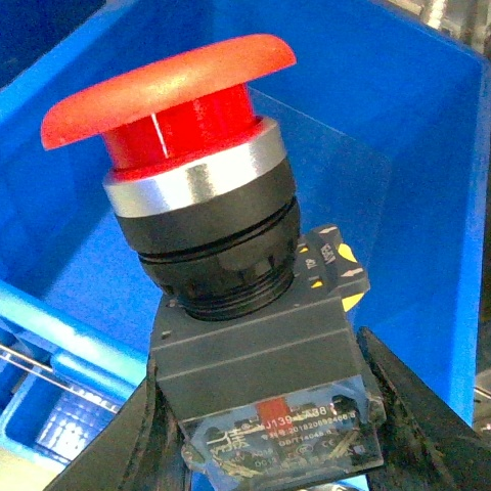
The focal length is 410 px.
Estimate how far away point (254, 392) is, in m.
0.072
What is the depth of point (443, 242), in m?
0.339
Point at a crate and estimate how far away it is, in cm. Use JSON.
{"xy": [382, 107], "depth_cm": 52.1}
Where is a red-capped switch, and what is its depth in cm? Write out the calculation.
Pixel: (199, 183)
Opposite edges: (155, 62), (242, 314)
Size in pixels = √((242 − 155)² + (314 − 62)²) = 267 px
Physical size ≈ 4.4 cm
Distance = focal length × physical size ÷ size in pixels = 410 × 4.4 ÷ 267 = 6.8 cm
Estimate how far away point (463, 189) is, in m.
0.354
